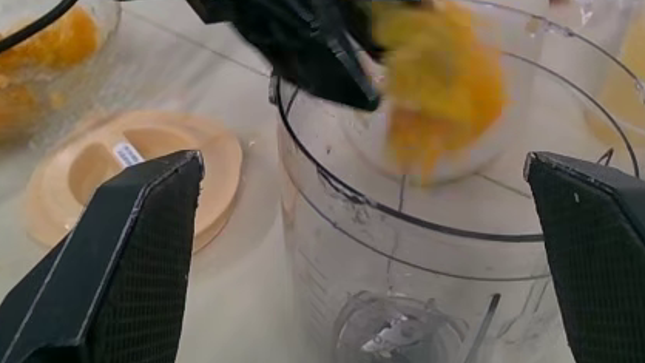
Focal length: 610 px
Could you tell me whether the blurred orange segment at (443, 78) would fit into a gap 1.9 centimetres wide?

No

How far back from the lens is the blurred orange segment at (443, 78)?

About 15.7 centimetres.

